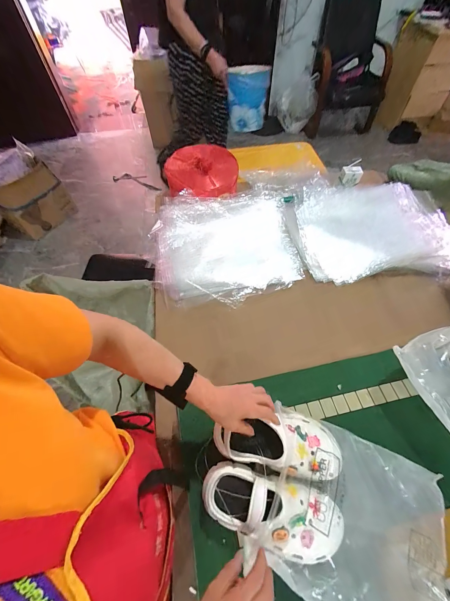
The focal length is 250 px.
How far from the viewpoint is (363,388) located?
61.5 centimetres

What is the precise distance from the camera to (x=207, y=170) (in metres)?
0.922

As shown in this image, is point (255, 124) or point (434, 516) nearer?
point (434, 516)

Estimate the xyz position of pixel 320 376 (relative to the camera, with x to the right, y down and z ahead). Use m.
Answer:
(0.239, 0.190, 0.634)

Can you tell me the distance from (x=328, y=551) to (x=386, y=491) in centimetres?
17.6

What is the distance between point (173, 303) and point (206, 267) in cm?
15.4

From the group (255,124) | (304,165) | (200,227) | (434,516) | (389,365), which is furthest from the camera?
(255,124)

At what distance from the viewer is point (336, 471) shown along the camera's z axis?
45.3 centimetres

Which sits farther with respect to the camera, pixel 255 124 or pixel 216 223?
pixel 255 124

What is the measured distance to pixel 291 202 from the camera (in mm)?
912

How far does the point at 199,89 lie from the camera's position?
1.440 m

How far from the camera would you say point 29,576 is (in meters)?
0.132

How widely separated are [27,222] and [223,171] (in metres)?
1.736

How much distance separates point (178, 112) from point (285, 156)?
985mm

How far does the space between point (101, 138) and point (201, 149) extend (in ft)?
6.494

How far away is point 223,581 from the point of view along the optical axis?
1.122ft

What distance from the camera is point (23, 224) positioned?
1.895 m

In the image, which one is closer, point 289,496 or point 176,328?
point 289,496

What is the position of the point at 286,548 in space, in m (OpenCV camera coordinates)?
(0.101, 0.408, 0.417)

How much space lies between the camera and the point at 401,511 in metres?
0.484

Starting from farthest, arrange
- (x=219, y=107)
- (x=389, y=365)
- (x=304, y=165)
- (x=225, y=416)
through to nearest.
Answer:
(x=219, y=107)
(x=304, y=165)
(x=389, y=365)
(x=225, y=416)

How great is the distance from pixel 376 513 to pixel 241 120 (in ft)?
5.576

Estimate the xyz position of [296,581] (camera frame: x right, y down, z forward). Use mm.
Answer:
(111, 434, 390)
